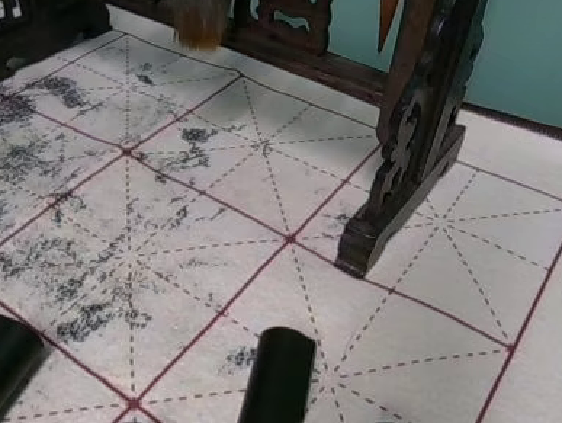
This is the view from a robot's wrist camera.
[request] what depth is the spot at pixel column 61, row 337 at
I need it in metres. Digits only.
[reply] 0.210
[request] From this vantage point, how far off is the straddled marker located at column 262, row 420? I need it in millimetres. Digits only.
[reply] 172
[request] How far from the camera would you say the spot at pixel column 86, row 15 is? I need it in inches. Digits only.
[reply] 14.7
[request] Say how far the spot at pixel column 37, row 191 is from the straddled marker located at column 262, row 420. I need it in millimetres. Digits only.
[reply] 165
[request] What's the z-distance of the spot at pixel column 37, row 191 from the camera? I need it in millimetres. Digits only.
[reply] 268
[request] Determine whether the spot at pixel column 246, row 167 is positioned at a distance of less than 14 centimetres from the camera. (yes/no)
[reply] no
